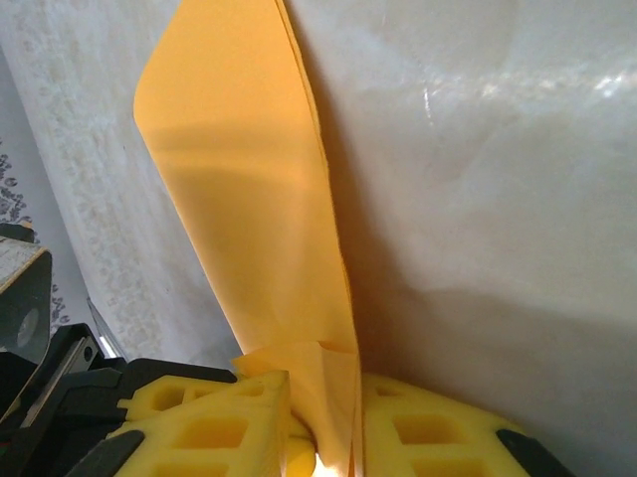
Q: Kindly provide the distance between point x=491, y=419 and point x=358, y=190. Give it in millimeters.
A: Around 49 mm, point to point.
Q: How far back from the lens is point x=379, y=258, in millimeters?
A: 84 mm.
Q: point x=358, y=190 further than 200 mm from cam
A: no
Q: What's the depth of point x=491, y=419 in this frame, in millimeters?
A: Its depth is about 67 mm.
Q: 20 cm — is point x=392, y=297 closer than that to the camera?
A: yes
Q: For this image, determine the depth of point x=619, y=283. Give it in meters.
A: The depth is 0.051 m.
